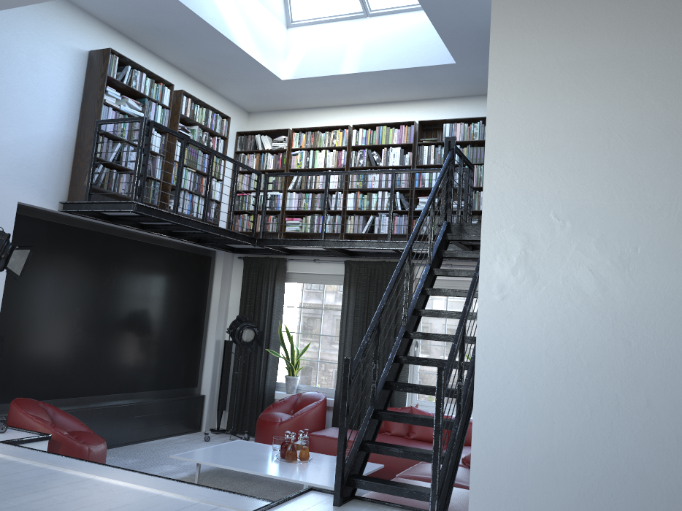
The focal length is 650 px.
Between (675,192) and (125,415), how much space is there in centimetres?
637

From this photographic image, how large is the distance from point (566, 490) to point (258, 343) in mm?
5568

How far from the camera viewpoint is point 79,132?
6.50 metres

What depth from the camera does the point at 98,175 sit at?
21.3 ft

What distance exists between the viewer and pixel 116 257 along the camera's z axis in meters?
7.27

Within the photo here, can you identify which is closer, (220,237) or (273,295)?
(220,237)

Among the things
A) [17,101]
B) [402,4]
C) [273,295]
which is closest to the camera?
[17,101]

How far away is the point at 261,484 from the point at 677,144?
484cm

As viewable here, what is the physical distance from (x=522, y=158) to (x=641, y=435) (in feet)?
4.37

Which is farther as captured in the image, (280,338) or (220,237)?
(280,338)

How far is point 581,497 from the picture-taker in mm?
2849

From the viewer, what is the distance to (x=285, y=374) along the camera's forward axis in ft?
28.9

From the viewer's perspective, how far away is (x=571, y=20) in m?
3.12

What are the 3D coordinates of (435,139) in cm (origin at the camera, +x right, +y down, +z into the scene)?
(117, -143, 794)

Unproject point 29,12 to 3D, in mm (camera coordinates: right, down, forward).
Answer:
(-2925, -2285, 5935)

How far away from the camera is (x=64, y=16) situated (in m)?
6.31

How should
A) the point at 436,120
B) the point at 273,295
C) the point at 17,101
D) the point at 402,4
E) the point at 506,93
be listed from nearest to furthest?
the point at 506,93, the point at 17,101, the point at 402,4, the point at 436,120, the point at 273,295

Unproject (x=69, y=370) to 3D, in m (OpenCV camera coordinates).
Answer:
(-2.81, 1.19, 6.73)

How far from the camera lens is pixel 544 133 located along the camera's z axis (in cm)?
311

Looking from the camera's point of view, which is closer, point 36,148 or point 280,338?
point 36,148

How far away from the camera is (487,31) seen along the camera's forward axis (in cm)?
633

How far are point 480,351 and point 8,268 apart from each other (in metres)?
3.86

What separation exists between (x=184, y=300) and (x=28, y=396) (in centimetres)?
247
